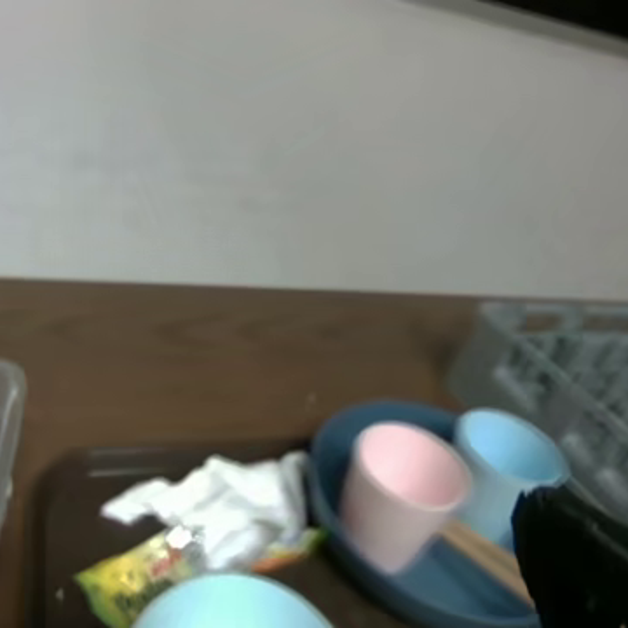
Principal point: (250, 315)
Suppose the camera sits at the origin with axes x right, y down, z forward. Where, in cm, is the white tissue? (-1.0, 13.2, 40.5)
